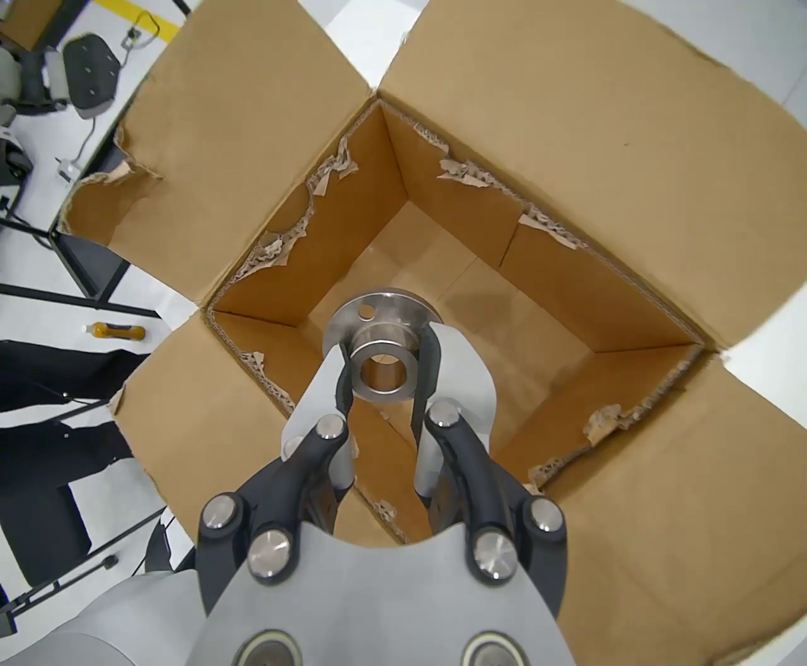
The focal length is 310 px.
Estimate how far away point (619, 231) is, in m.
0.185
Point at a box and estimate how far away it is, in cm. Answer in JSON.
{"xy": [592, 200], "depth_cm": 18.8}
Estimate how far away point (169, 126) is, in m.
0.211
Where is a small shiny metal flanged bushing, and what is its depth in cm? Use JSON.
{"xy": [379, 325], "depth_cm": 12.6}
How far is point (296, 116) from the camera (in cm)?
22.6
